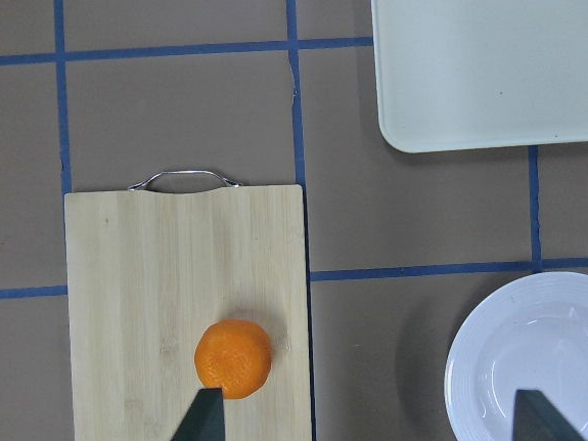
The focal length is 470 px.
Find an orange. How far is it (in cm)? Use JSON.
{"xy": [234, 348], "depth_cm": 42.3}
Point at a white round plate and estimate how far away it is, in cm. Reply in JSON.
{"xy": [554, 333], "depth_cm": 48.5}
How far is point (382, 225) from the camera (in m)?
0.491
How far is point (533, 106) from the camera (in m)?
0.484
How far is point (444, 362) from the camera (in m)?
0.494
